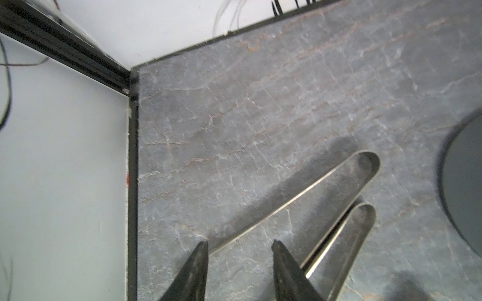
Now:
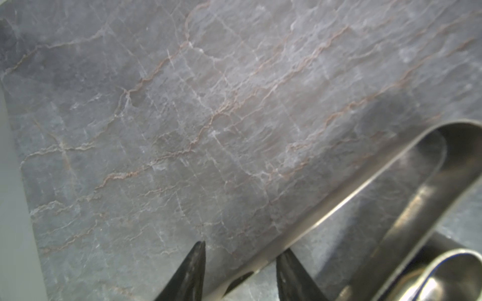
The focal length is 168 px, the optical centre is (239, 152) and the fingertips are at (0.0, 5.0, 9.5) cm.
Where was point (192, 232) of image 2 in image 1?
[236, 195]
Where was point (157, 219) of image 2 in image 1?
[216, 186]
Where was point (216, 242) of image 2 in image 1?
[249, 201]
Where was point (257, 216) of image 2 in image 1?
[273, 188]
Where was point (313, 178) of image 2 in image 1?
[304, 171]
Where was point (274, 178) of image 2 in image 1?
[284, 169]
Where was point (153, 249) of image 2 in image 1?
[211, 203]
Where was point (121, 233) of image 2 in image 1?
[194, 192]
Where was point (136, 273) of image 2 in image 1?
[198, 217]
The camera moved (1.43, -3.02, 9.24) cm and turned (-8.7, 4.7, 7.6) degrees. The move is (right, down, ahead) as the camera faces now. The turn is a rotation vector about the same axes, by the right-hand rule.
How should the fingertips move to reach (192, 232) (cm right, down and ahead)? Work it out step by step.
Match in image 1: (236, 195)
Lens distortion: small
With the camera's turn undone = (236, 195) rotated by (8.7, -4.7, -7.6) degrees = (226, 170)
Parallax in y = 170 − 232 = -62 px
Pixels from centre = 170 − 152 = 18 px
Depth = (focal length × move down − pixels from centre × move ahead) ÷ parallax = (168 × (-3.02) − 18 × 9.24) ÷ (-62) = (-507.36 − 166.32) ÷ (-62) = -673.68 ÷ (-62) = 10.9 cm
Right of the camera ≈ -3.0 cm
Down from the camera ≈ 4.9 cm
Offset = (right, down, depth) − fingertips = (-3.0, 4.9, 10.9) − (0.0, 5.0, 9.5) = (-3.0, -0.1, 1.4) cm
Would the fingertips close on that exact spot? maybe
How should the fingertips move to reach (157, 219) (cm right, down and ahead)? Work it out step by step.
Match in image 1: (216, 186)
Lens distortion: small
With the camera's turn undone = (216, 186) rotated by (8.7, -4.7, -7.6) degrees = (205, 164)
Parallax in y = 164 − 219 = -55 px
Pixels from centre = 164 − 152 = 12 px
Depth = (focal length × move down − pixels from centre × move ahead) ÷ parallax = (168 × (-3.02) − 12 × 9.24) ÷ (-55) = (-507.36 − 110.88) ÷ (-55) = -618.24 ÷ (-55) = 11.2 cm
Right of the camera ≈ -5.5 cm
Down from the camera ≈ 4.2 cm
Offset = (right, down, depth) − fingertips = (-5.5, 4.2, 11.2) − (0.0, 5.0, 9.5) = (-5.5, -0.8, 1.7) cm
Would the fingertips close on that exact spot? no
